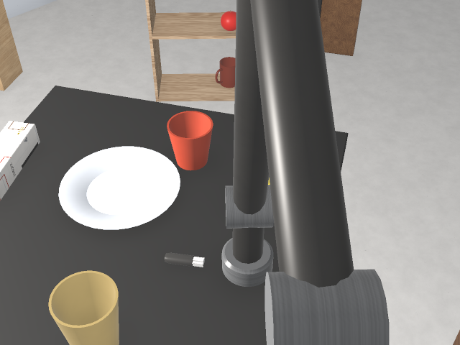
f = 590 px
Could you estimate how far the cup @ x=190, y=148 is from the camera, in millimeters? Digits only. 925
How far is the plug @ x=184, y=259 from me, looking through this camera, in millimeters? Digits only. 815
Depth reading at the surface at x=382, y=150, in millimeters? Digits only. 2278
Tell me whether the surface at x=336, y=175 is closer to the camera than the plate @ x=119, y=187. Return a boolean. true
